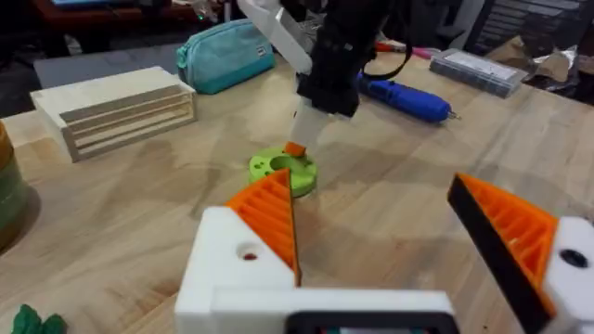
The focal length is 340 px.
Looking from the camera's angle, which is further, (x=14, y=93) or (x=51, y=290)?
(x=14, y=93)

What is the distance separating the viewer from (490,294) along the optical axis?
0.340m

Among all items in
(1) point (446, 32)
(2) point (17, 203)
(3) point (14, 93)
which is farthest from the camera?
(3) point (14, 93)

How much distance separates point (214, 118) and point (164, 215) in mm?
221

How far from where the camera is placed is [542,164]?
21.61 inches

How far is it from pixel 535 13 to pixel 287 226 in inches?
69.70

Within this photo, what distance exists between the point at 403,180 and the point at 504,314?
0.201 metres

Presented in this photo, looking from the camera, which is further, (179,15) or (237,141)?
(179,15)

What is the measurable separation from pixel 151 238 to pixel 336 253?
192 millimetres

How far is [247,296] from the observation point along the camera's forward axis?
11.4cm

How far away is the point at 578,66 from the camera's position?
127.8cm

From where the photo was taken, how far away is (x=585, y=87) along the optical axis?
4.254ft

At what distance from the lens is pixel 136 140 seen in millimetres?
474

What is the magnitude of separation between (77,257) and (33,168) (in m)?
0.166

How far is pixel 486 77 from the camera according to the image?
757 mm

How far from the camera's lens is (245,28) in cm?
65.4

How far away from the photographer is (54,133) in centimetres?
43.5

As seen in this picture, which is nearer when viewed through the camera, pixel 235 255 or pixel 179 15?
pixel 235 255

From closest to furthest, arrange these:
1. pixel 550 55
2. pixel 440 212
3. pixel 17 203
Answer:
1. pixel 17 203
2. pixel 440 212
3. pixel 550 55

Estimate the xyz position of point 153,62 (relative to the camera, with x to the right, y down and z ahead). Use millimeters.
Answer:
(-560, -428, 1343)

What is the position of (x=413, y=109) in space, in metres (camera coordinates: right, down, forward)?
(0.217, -0.110, 0.615)

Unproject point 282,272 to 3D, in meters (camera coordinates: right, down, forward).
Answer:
(-0.005, 0.039, 0.130)

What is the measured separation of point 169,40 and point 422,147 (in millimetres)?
1360
